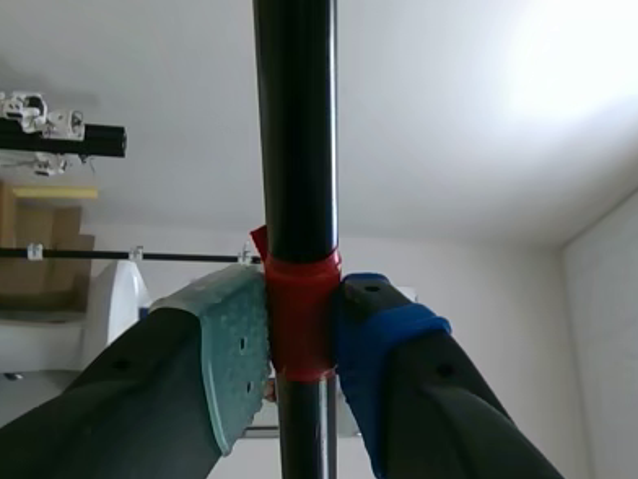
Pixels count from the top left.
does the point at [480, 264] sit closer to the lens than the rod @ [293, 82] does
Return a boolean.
false
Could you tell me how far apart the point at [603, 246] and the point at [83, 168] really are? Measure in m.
Around 2.071 m.
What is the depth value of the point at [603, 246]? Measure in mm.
Estimated at 2657 mm.
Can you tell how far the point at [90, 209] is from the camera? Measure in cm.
Close to 252.7 cm.
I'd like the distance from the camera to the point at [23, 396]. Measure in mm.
About 2323 mm.
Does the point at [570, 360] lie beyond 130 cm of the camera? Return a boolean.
true
